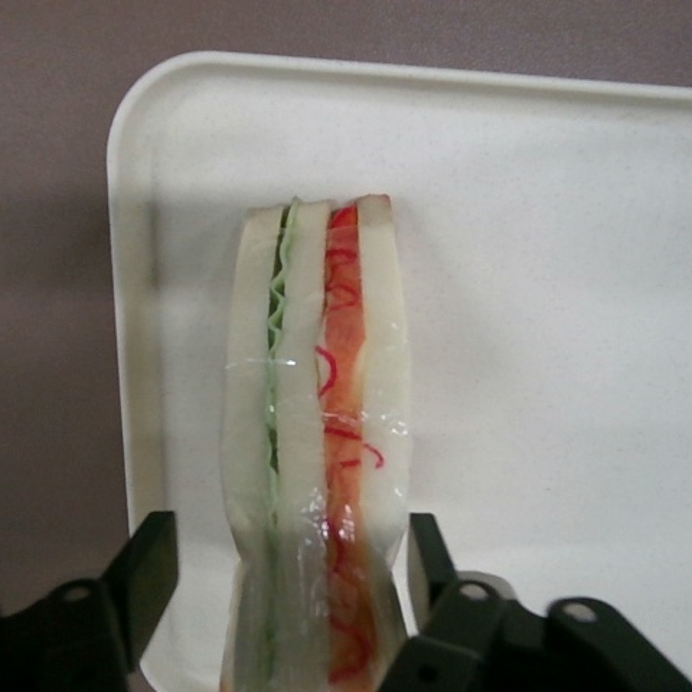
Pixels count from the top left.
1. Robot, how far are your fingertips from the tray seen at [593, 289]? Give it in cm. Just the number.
13.1
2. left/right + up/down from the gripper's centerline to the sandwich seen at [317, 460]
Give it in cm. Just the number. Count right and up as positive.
(0.7, 2.7)
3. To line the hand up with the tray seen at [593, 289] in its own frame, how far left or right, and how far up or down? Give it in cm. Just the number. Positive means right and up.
(10.3, 6.9)
